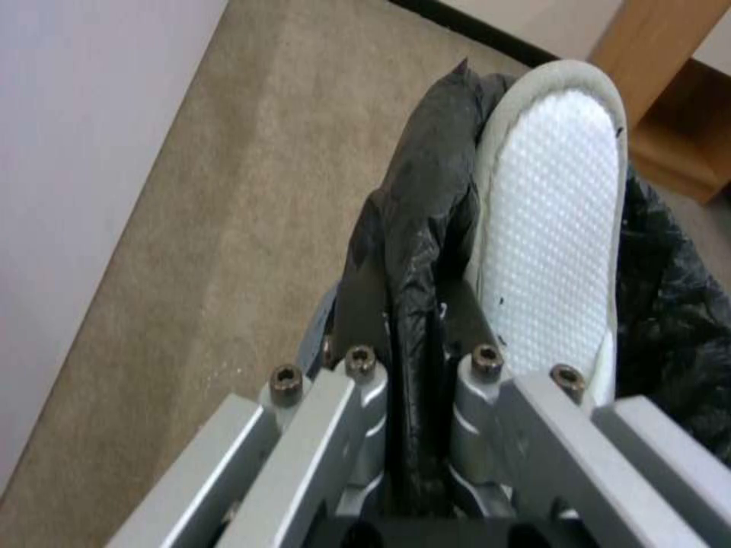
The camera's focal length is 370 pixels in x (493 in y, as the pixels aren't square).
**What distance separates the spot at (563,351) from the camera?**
16.2 centimetres

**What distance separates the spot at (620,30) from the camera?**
113.9 centimetres

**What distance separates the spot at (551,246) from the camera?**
14.8 centimetres

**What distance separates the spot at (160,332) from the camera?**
54.1 centimetres

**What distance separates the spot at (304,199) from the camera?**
73.3 centimetres

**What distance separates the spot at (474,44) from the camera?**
123.1 centimetres

